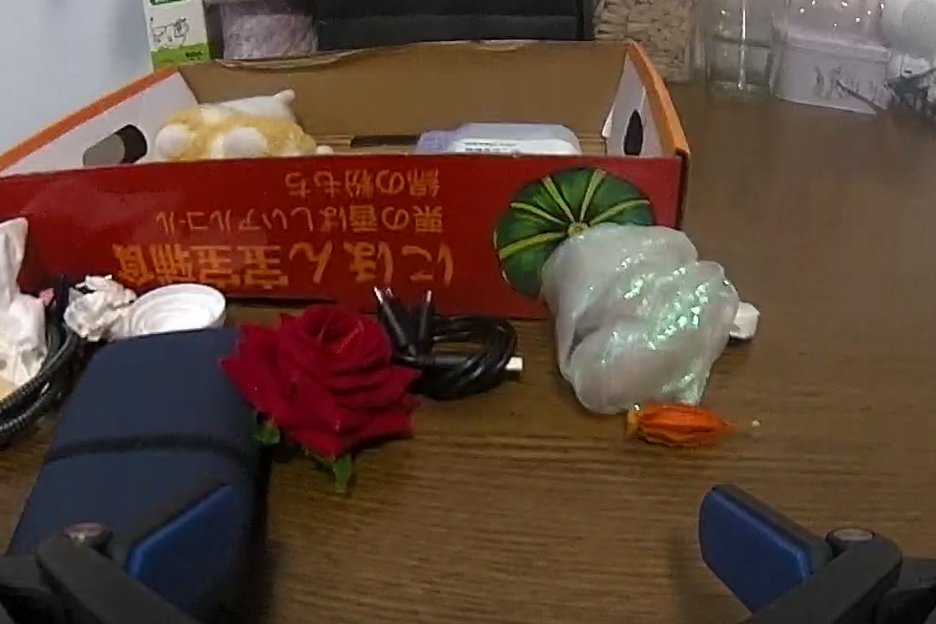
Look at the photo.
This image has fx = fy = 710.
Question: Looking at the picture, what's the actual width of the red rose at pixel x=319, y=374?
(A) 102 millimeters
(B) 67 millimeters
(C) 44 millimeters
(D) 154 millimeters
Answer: (C)

